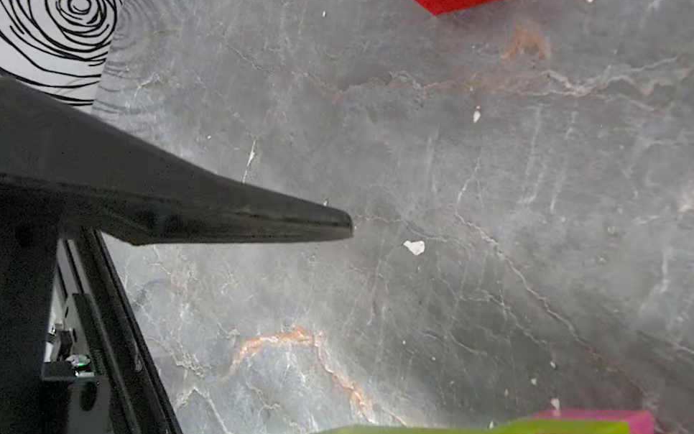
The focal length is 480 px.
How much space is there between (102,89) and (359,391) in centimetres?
45.9

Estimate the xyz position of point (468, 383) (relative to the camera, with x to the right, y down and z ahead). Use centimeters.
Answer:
(4.4, 5.5, 16.4)

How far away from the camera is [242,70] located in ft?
1.084

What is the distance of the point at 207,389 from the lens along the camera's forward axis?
0.309 m

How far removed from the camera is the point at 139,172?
0.394 feet

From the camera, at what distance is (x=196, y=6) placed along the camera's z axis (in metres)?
0.402

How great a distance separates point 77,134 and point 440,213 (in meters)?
0.116

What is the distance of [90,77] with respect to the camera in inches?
24.87

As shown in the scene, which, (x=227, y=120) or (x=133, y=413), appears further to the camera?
(x=133, y=413)

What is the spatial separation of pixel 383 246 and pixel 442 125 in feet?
0.178

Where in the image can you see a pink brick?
(643, 425)

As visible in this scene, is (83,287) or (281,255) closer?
(281,255)

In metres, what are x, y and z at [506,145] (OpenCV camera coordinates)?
(0.058, -0.024, 0.167)

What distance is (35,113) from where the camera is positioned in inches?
4.58

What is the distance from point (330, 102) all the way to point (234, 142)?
9.4cm

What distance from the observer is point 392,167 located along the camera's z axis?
0.693ft

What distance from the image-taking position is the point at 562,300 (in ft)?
0.463

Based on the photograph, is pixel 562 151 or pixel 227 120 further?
pixel 227 120
